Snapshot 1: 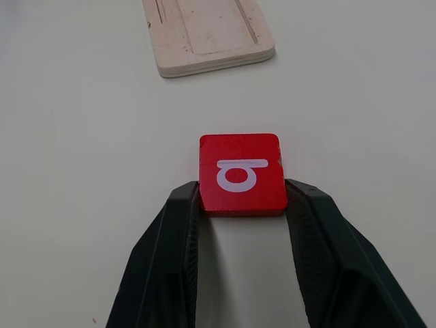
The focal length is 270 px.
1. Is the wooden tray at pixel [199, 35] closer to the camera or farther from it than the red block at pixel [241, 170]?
farther
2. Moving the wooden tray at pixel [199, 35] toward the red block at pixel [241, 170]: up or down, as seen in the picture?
down
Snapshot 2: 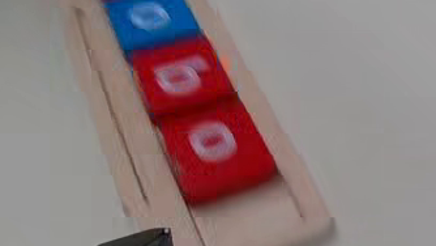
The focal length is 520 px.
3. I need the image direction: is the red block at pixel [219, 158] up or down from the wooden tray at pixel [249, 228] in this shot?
up
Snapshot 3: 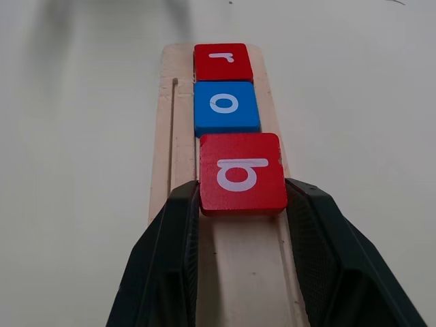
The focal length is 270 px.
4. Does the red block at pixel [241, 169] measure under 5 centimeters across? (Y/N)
Y.
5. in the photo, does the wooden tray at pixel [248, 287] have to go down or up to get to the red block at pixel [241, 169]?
up
